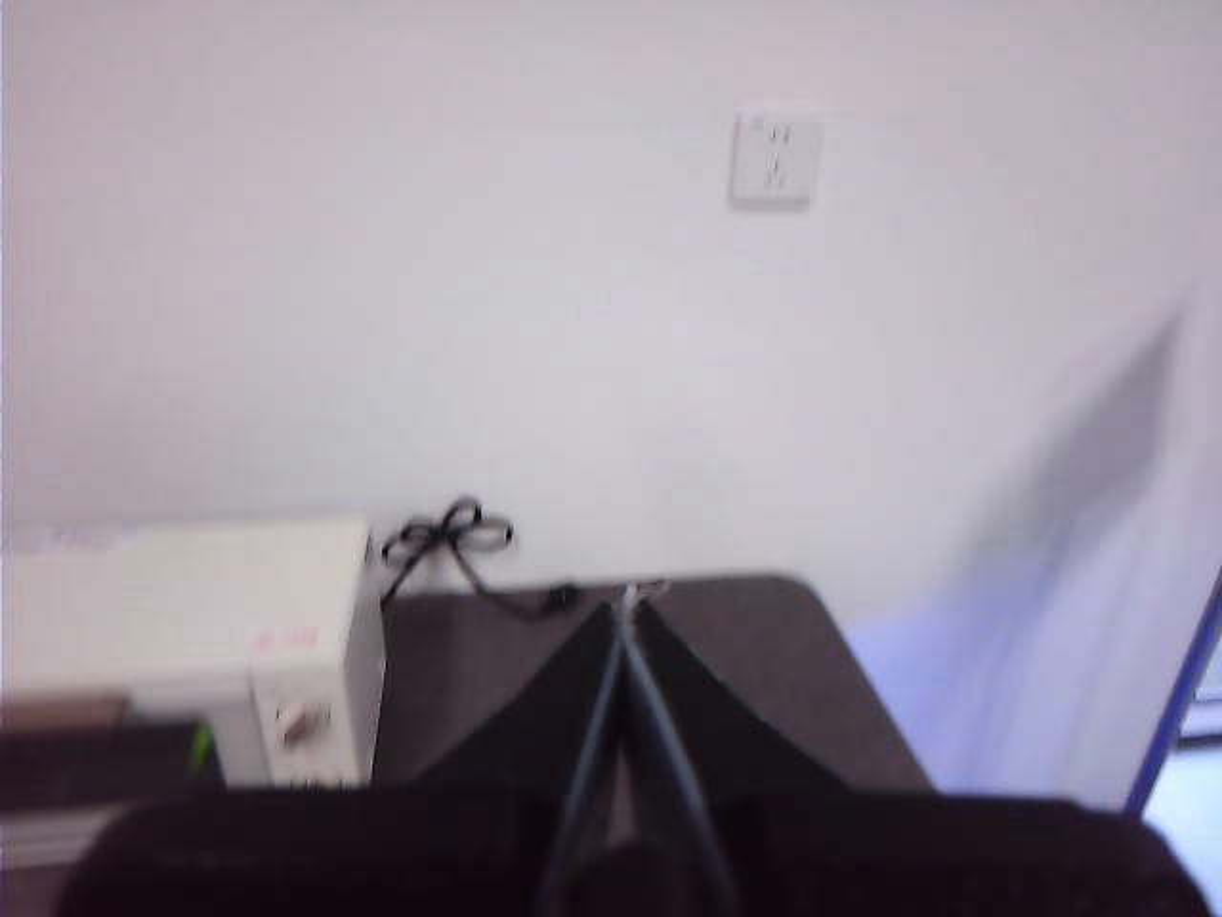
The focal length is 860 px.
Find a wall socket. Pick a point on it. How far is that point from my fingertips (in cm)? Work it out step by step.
Where the fingertips would meet: pixel (625, 622), depth ≈ 13.4 cm
Wall socket: pixel (774, 170), depth ≈ 87.4 cm
Forward = object depth − fingertip depth = 87.4 − 13.4 = 74.0 cm
Right of the fingertips ≈ 15.0 cm
Down from the fingertips ≈ -31.5 cm
Distance = √(forward² + right² + down²) = √(74.0² + 15.0² + (-31.5)²) = 81.8 cm
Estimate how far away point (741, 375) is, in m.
0.98
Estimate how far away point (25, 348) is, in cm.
81.3
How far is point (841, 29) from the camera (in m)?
0.83
